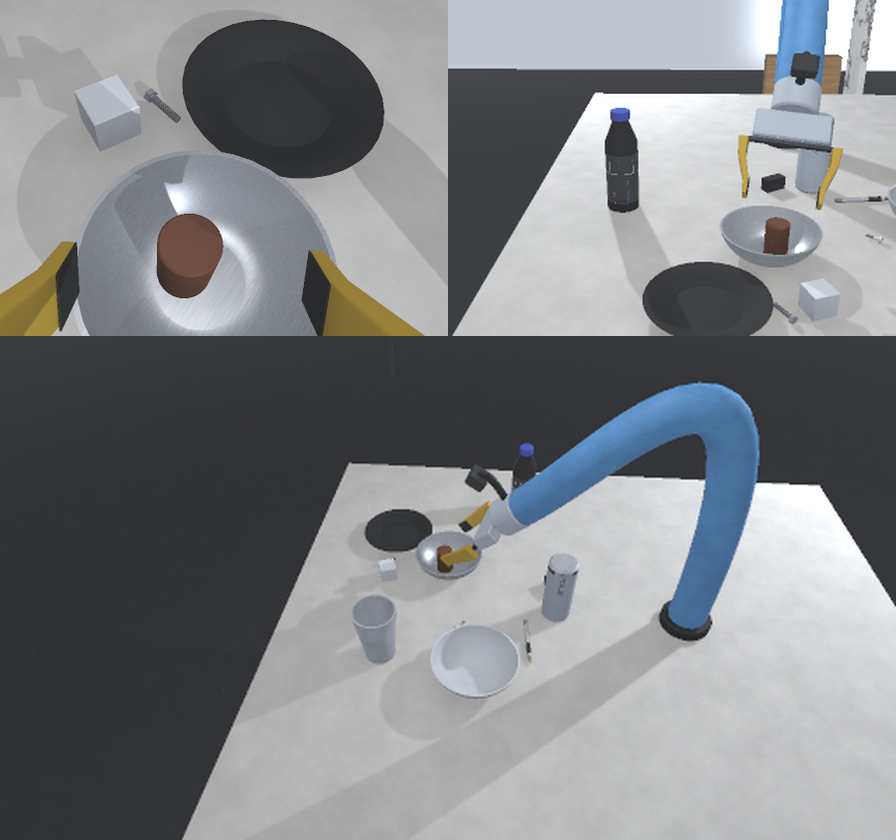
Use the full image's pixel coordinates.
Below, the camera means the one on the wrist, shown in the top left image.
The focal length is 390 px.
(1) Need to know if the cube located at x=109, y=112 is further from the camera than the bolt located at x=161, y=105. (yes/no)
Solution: No.
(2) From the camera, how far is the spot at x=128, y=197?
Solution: Roughly 22.5 cm.
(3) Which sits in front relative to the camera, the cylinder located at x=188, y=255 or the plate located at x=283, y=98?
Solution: The cylinder.
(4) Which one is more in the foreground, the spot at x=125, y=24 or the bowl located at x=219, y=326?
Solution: The bowl located at x=219, y=326.
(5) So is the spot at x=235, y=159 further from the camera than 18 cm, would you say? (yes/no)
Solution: Yes.
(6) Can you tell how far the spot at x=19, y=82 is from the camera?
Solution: Roughly 28.9 cm.
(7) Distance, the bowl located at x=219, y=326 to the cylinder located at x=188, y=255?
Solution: Roughly 6.0 cm.
